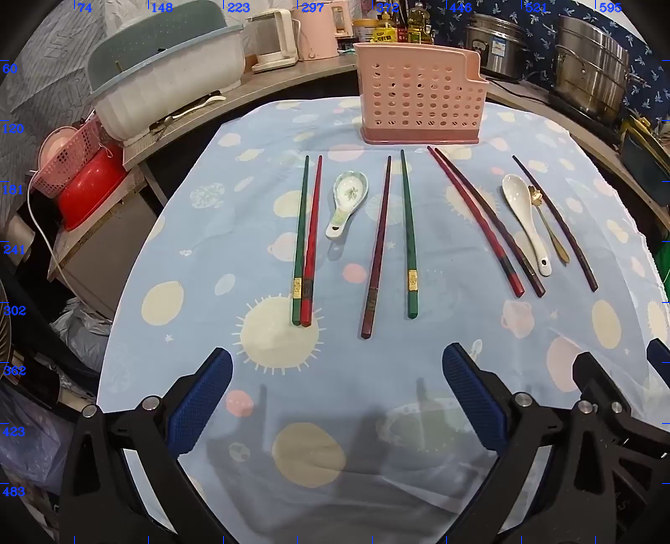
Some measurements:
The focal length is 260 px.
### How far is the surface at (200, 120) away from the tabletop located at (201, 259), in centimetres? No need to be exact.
The surface at (200, 120) and the tabletop located at (201, 259) are 35 cm apart.

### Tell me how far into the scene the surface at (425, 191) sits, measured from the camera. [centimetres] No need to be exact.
Along the camera's viewing axis, the surface at (425, 191) is 27 cm out.

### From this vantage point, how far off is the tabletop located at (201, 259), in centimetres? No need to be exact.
The scene depth at the tabletop located at (201, 259) is 25 cm.

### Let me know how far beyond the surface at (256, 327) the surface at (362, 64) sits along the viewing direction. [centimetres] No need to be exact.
The difference in camera distance, the surface at (362, 64) minus the surface at (256, 327), is 5 cm.

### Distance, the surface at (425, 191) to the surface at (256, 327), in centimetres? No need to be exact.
Measured point to point, the surface at (425, 191) and the surface at (256, 327) are 22 cm apart.

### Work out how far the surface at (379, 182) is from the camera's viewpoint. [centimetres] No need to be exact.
Measured from the camera, the surface at (379, 182) is 28 cm away.

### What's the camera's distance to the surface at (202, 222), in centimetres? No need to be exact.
From where the picture was taken, the surface at (202, 222) is about 28 cm away.

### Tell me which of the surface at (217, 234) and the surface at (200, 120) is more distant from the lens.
Between the surface at (217, 234) and the surface at (200, 120), the greater distance from the camera belongs to the surface at (200, 120).

